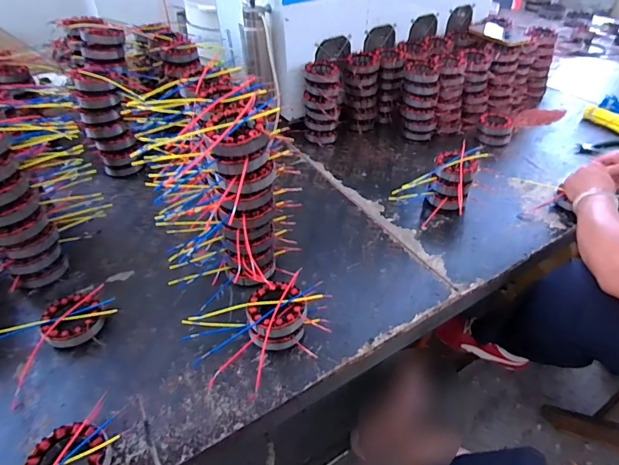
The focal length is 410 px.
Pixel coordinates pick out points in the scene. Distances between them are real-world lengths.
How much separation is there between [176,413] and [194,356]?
0.082 metres

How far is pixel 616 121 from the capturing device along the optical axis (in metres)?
1.078

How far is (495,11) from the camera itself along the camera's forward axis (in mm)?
1894

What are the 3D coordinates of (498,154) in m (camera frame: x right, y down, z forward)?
(0.488, -0.201, 1.039)

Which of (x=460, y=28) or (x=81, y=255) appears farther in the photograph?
(x=460, y=28)

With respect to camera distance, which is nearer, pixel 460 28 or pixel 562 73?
pixel 460 28

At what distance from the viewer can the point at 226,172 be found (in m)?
0.564

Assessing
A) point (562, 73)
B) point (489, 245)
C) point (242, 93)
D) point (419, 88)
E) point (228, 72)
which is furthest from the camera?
point (562, 73)

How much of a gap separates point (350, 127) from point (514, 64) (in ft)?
1.539

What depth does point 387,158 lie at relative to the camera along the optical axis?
1.020m

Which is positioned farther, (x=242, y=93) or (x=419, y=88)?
(x=419, y=88)

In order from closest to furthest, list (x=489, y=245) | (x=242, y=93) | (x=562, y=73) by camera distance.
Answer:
(x=242, y=93), (x=489, y=245), (x=562, y=73)

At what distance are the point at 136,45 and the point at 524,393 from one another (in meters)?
1.431

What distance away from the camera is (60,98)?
0.831 m

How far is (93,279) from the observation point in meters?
0.759

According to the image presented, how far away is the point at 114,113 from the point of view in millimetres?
915

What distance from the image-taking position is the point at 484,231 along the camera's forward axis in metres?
0.802

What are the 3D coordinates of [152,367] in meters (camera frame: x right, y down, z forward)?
(-0.229, 0.198, 0.600)

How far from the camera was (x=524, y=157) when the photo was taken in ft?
3.357

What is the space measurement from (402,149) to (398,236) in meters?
0.362

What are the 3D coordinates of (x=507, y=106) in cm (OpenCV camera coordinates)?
(57.4, -36.4, 116.4)

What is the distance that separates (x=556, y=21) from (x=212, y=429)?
2.151 m

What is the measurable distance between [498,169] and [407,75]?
0.320 metres
